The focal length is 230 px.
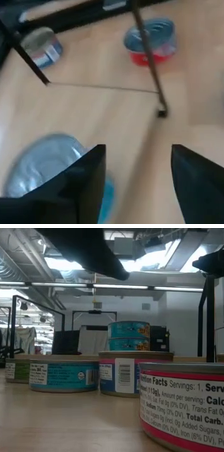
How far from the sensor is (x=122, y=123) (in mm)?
272

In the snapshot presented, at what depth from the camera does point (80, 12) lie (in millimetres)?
539

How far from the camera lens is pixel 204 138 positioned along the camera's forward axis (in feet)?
0.88

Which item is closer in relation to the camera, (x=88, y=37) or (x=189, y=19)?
(x=189, y=19)

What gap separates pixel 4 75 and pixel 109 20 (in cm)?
27.1

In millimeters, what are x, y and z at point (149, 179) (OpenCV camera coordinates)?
(44, 79, 265)

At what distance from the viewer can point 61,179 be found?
70 millimetres

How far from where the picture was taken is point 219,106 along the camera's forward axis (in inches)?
11.24

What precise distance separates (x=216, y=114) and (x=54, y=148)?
0.20 metres

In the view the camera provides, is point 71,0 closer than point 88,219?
No

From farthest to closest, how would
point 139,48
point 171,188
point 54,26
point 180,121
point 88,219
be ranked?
point 54,26
point 139,48
point 180,121
point 171,188
point 88,219

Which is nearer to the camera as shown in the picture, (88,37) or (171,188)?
(171,188)

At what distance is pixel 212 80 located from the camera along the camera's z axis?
311 mm

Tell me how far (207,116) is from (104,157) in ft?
0.74

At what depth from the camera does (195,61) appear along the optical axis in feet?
1.13

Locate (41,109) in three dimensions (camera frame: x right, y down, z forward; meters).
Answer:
(-0.106, -0.004, 0.345)

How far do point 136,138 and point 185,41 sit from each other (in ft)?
0.69

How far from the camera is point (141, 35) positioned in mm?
215

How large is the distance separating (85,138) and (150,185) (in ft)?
0.31

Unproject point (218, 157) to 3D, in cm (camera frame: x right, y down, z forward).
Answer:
(11.8, 5.1, 25.0)

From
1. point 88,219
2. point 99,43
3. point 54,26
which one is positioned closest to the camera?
point 88,219

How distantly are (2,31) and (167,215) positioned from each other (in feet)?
0.97

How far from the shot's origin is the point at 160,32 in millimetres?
364
